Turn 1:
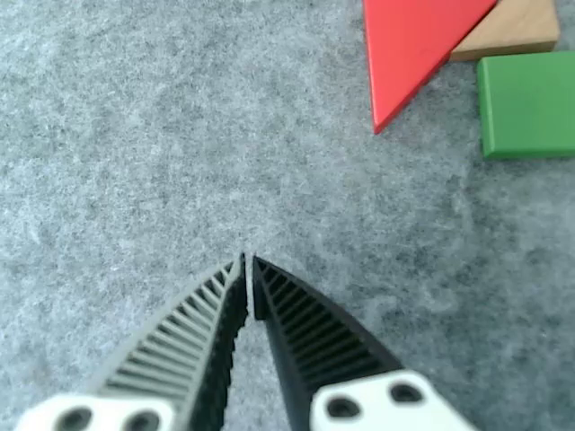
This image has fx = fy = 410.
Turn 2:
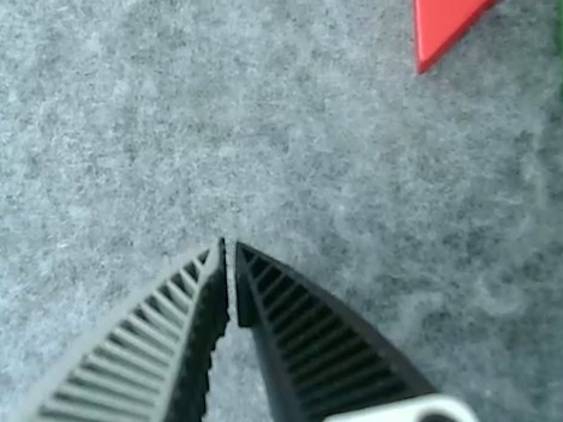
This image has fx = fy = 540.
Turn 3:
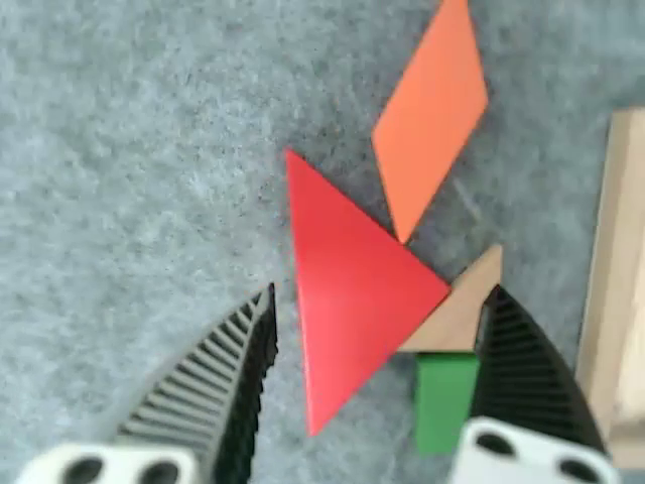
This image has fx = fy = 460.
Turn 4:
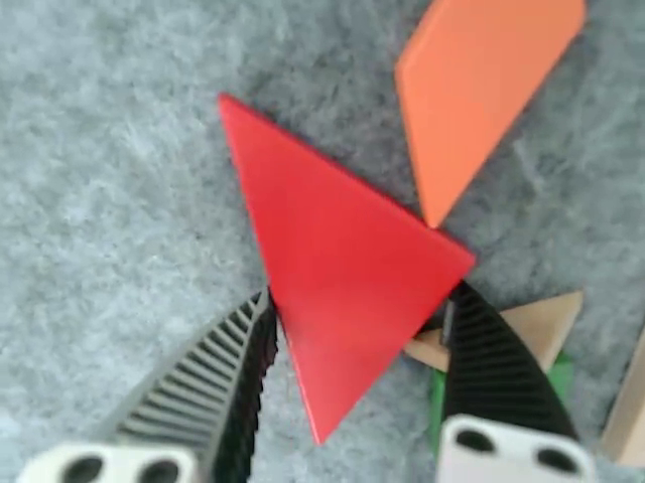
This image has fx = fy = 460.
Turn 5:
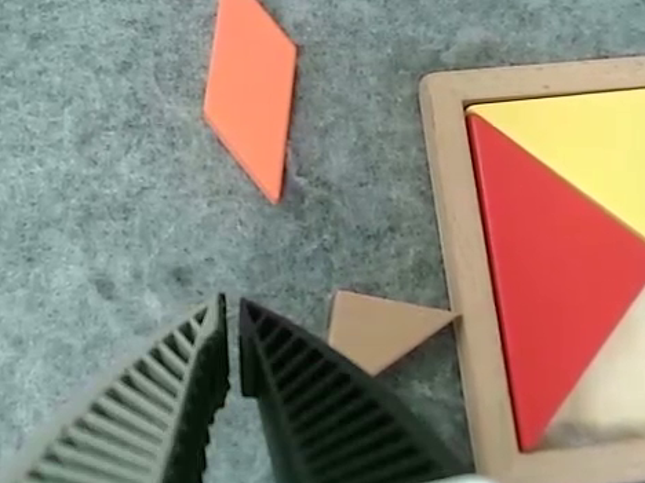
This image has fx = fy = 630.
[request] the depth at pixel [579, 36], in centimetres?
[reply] 19.8 centimeters
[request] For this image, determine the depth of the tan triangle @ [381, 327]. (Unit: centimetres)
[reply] 17.0 centimeters
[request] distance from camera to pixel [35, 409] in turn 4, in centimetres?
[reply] 14.8 centimeters
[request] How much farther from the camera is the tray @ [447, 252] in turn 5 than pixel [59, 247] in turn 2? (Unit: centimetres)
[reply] 2.9 centimeters
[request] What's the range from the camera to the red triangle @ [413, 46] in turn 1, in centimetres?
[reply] 14.3 centimeters
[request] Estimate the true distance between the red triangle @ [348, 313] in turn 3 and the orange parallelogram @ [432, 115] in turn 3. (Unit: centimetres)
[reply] 6.6 centimeters
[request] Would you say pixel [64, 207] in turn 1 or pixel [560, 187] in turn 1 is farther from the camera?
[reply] pixel [64, 207] in turn 1
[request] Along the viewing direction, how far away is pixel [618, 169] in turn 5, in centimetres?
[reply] 18.3 centimeters
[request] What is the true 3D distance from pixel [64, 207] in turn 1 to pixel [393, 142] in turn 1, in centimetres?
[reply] 12.8 centimeters
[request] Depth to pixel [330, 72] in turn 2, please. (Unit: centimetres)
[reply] 14.7 centimeters
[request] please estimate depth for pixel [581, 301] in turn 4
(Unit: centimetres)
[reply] 13.1 centimeters
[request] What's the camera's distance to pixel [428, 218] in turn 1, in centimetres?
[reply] 14.2 centimeters
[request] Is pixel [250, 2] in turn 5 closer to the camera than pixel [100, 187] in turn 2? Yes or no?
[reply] no
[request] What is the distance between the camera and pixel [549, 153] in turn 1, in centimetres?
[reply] 13.1 centimeters
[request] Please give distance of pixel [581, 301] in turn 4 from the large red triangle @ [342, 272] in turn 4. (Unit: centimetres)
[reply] 7.1 centimeters
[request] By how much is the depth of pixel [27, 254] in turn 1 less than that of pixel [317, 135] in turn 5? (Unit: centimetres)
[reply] 2.6 centimeters
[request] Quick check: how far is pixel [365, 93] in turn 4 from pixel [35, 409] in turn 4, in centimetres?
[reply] 14.2 centimeters
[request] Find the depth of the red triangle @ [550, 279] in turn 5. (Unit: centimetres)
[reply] 17.9 centimeters
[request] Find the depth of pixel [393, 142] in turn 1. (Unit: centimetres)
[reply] 14.7 centimeters
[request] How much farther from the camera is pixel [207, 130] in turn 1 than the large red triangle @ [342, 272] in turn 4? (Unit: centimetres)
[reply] 4.0 centimeters
